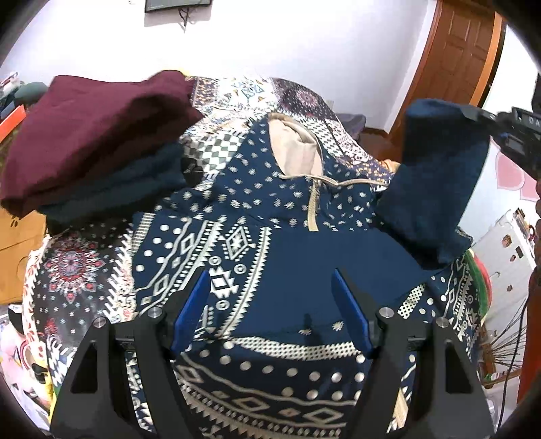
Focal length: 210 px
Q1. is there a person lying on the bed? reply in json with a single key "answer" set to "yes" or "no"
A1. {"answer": "no"}

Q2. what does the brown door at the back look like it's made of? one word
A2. wood

Q3. What's the camera's distance to the patchwork bedspread @ (304, 98)?
A3. 65.7 cm.

Q4. How far does the point at (172, 277) lie from the point of view of this shot?
A4. 20.1 cm.

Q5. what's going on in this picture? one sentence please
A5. dark robot grippers are reaching over a bed with a patterned spread, with navy clothing laid out on it and one dark piece held up on the right, in a room with white walls and a brown door.

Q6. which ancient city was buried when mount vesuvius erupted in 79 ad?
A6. pompeii (herculaneum was buried too)

Q7. What's the range from the camera to the point at (272, 341)?
A7. 16.6 cm.

